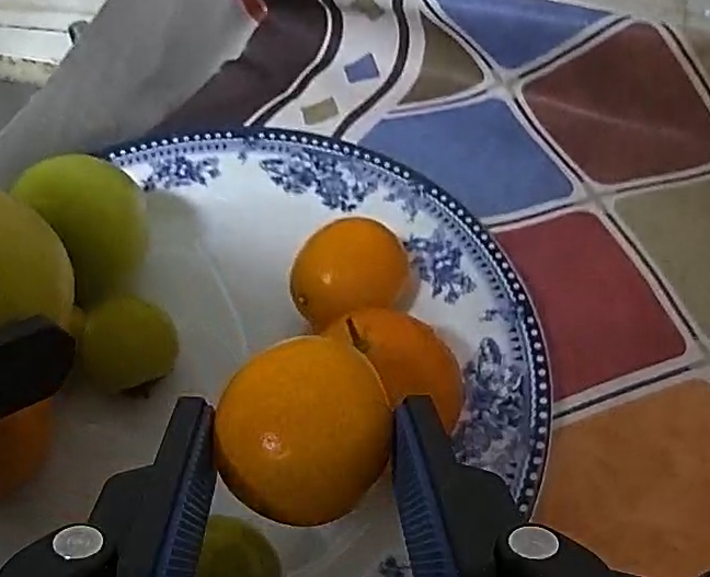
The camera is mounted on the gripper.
<question>Locate an orange and estimate the distance from the camera (inches).</question>
<answer>x=302, y=427, 4.4 in</answer>
